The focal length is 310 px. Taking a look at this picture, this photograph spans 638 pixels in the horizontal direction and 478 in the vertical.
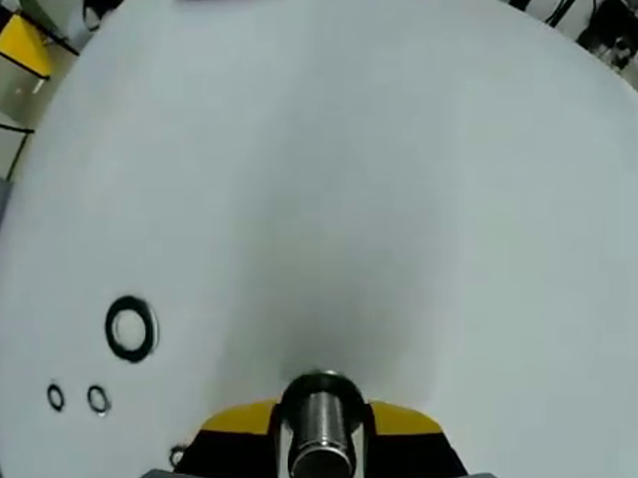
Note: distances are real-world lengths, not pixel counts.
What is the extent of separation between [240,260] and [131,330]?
2.78 inches

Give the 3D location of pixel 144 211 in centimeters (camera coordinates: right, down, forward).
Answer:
(-9.4, -1.7, 14.9)

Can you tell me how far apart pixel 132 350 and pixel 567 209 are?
26.7 centimetres

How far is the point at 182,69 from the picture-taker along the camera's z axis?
0.565 ft

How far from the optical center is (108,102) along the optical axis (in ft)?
0.556

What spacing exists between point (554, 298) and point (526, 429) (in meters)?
0.076

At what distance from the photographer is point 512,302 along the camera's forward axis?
5.38 inches

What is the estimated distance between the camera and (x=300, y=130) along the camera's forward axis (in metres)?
0.158

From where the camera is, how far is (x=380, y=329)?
135 mm

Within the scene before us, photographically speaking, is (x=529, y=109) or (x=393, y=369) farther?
(x=529, y=109)

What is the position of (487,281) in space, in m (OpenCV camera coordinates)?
(0.086, 0.019, 0.139)

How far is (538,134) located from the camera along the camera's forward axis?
0.161 meters

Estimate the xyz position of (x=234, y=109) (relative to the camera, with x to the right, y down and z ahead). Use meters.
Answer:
(-0.047, -0.075, 0.162)

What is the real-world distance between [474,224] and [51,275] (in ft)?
0.827

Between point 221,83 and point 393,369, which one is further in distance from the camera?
point 221,83

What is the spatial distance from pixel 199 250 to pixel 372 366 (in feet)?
0.326

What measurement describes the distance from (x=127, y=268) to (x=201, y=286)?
4.7cm

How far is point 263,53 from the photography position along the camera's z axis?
0.567ft

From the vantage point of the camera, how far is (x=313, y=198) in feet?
0.489

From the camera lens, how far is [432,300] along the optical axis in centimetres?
13.7

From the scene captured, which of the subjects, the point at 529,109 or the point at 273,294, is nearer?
the point at 273,294
